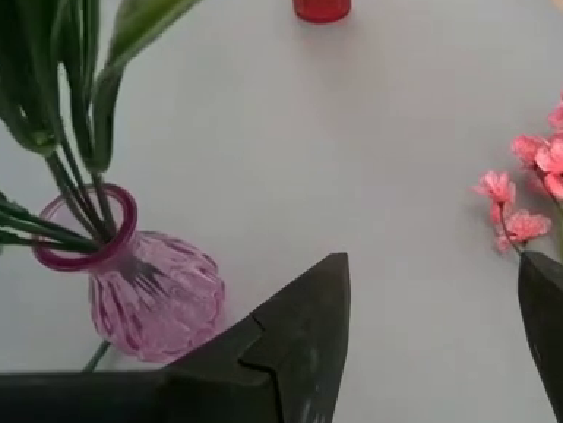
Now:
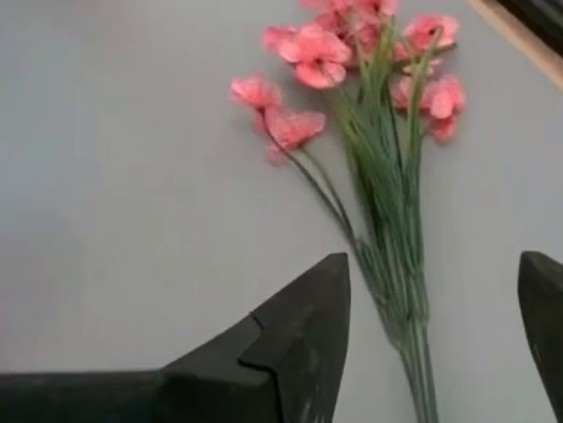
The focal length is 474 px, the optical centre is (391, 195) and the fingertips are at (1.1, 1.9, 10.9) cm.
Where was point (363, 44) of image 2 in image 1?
out of view
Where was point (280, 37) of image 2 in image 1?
[534, 147]
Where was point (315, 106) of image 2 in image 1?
[543, 211]
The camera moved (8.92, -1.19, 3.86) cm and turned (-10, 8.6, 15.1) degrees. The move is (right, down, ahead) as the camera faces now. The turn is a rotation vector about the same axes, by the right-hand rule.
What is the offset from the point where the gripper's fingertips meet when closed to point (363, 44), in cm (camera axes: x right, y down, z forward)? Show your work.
In image 1: out of view, so can't triangulate
Estimated depth ≈ 27.6 cm
Right of the camera = (x − centre x) × depth ÷ focal length = (363 − 391) × 27.6 ÷ 474 = -1.6 cm
Down from the camera = (y − centre y) × depth ÷ focal length = (44 − 195) × 27.6 ÷ 474 = -8.8 cm
Offset = (right, down, depth) − fingertips = (-1.6, -8.8, 27.6) − (1.1, 1.9, 10.9) = (-2.7, -10.7, 16.7) cm
If I closed now, would that point be between the fingertips? no
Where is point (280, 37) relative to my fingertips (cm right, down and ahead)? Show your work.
In image 1: (534, 147)
Lens distortion: small
Without the rotation = (534, 147) rotated by (10, -8.6, -15.1) degrees = (436, 38)
Shift in x = 436 − 280 = 156 px
Pixels from centre = 436 − 391 = 45 px
Depth = (focal length × move right − pixels from centre × move ahead) ÷ shift = (474 × 8.92 − 45 × 3.86) ÷ 156 = (4228.08 − 173.7) ÷ 156 = 4054.38 ÷ 156 = 26.0 cm
Right of the camera = (x − centre x) × depth ÷ focal length = (280 − 391) × 26.0 ÷ 474 = -6.1 cm
Down from the camera = (y − centre y) × depth ÷ focal length = (37 − 195) × 26.0 ÷ 474 = -8.7 cm
Offset = (right, down, depth) − fingertips = (-6.1, -8.7, 26.0) − (1.1, 1.9, 10.9) = (-7.2, -10.6, 15.1) cm
If I closed now, would that point be between the fingertips? no
